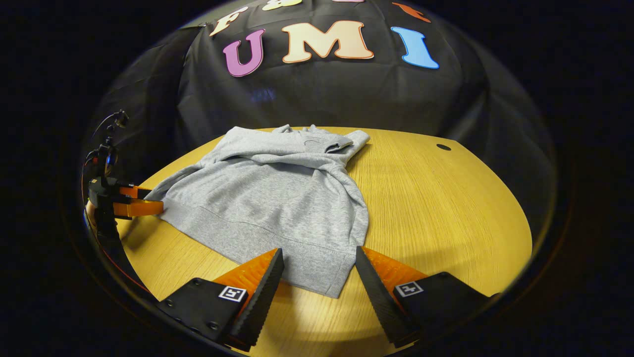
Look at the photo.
Q: I want the depth gap: how far behind point (291, 199) is point (222, 150) in centimeters? Tell me briefly.
A: Around 18.4 centimeters, I think.
Q: How far are point (300, 251) and point (206, 277) from each other in centimeters? Tell me briefly.
A: Somewhere around 13.4 centimeters.
Q: From the viewpoint of this shot, is point (226, 111) under 200 centimeters away? Write 1 for yes and 0 for no.
A: 1
Q: Find the distance between point (327, 275) and the camera. Give it in centimeters. Tell me briefly.
A: Close to 14.0 centimeters.
Q: Point (206, 277) — depth in centimeters? Tell me briefly.
A: The depth is 12.5 centimeters.
Q: Give the depth of point (300, 251) relative to the camera. Give it in centimeters. Tell me briefly.
A: Its depth is about 17.0 centimeters.
Q: Camera-to-point (309, 72) range in centimeters? Tell me briefly.
A: I'd say 49.7 centimeters.
